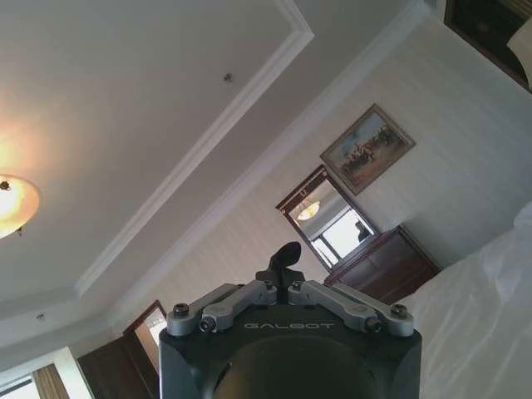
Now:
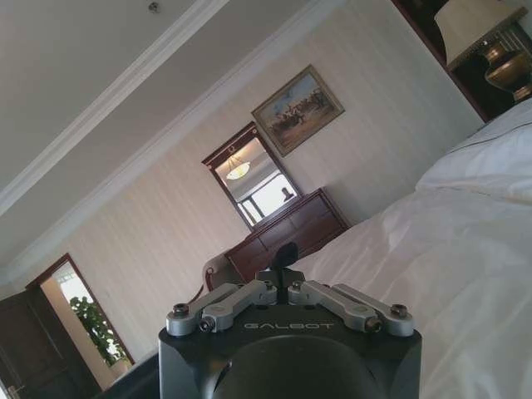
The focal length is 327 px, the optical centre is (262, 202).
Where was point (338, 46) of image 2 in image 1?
[402, 82]
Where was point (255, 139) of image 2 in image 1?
[326, 181]
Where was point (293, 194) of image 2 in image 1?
[370, 233]
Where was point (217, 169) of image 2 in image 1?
[290, 213]
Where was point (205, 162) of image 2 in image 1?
[279, 207]
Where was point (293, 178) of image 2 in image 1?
[368, 216]
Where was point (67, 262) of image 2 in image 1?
[157, 308]
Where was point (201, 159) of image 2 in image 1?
[275, 204]
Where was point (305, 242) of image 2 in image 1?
[390, 284]
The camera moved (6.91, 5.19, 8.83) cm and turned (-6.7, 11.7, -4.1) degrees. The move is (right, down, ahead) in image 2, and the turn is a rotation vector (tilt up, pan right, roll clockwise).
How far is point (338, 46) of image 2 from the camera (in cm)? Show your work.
In image 1: (402, 82)
Lens distortion: small
With the camera's turn undone = (402, 82) rotated by (6.7, -11.7, 4.1) degrees = (342, 54)
Disparity in y = 54 - 46 = 8 px, too small to triangulate
Depth by eye ≈ 329.5 cm
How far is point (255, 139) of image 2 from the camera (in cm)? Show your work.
In image 1: (326, 181)
Lens distortion: small
With the camera's turn undone = (326, 181) rotated by (6.7, -11.7, 4.1) degrees = (262, 145)
Disparity in x = 262 - 255 = 7 px, too small to triangulate
Depth by eye ≈ 354.2 cm
